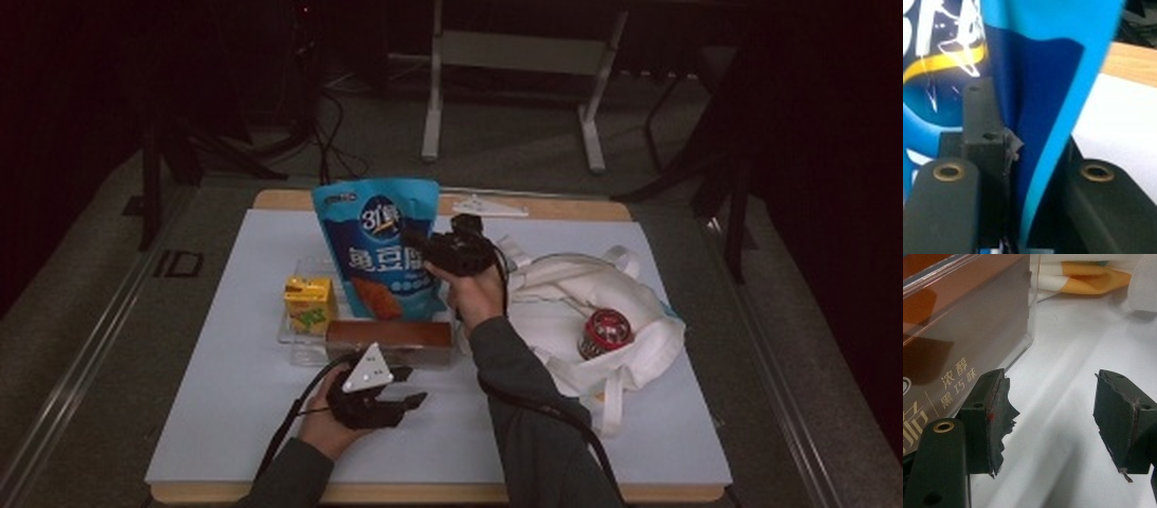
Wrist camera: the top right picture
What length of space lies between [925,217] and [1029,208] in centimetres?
2.4

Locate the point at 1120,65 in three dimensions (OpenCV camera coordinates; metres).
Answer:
(0.099, -0.070, 0.457)

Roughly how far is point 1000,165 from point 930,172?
16 mm

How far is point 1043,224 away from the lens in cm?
8.3

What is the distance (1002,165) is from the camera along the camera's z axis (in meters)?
0.082

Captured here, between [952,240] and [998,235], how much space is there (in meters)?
0.031

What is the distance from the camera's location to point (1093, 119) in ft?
1.225

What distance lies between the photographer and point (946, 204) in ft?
0.211

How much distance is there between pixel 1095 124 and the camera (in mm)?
368

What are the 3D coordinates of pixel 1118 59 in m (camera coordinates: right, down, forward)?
(0.099, -0.078, 0.466)

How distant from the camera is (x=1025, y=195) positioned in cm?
7.9

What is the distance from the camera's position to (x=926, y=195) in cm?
6.6

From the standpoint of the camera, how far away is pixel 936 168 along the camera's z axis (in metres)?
0.073

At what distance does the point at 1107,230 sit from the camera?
0.210 feet

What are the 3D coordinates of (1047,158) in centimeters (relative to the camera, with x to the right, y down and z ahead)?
(0.3, 0.6, 7.3)
